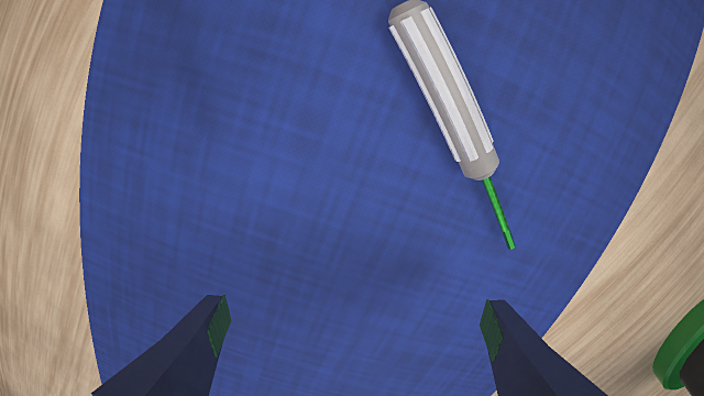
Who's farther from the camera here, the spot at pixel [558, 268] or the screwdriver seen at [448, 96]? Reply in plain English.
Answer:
From the camera's viewpoint, the farther of the spot at pixel [558, 268] and the screwdriver seen at [448, 96] is the spot at pixel [558, 268].
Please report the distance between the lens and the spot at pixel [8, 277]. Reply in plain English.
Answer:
The camera sees the spot at pixel [8, 277] at a depth of 6.7 inches.
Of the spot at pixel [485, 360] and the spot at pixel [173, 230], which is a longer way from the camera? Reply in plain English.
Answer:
Of the spot at pixel [485, 360] and the spot at pixel [173, 230], the one sitting further away is the spot at pixel [485, 360].
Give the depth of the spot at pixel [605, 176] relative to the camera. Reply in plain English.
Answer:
Seen from the camera, the spot at pixel [605, 176] lies at a depth of 5.4 inches.
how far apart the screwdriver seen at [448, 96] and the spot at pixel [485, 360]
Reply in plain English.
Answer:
Measured point to point, the screwdriver seen at [448, 96] and the spot at pixel [485, 360] are 5.8 inches apart.
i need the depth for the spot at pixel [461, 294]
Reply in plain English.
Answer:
The camera is separated from the spot at pixel [461, 294] by 6.3 inches.
